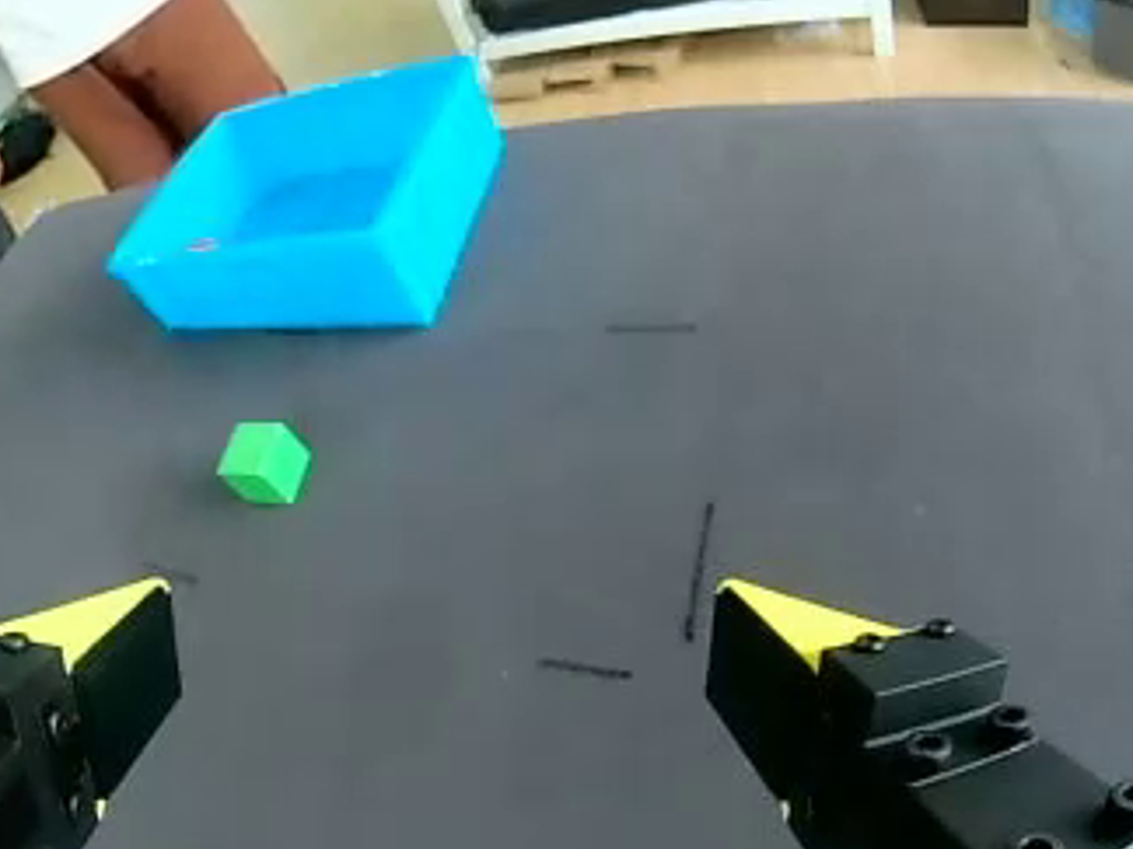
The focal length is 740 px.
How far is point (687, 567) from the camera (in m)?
0.265
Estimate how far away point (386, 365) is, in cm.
40.2
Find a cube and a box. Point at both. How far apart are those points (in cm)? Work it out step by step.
Cube: pixel (264, 459), depth ≈ 34.8 cm
Box: pixel (278, 281), depth ≈ 40.5 cm
Offset in the image plane ≈ 9.1 cm
Depth offset = 40.5 - 34.8 = 5.7 cm
Distance = √(offset in the image plane² + depth offset²) = √(9.1² + 5.7²) = 10.7 cm
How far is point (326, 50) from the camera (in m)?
2.509
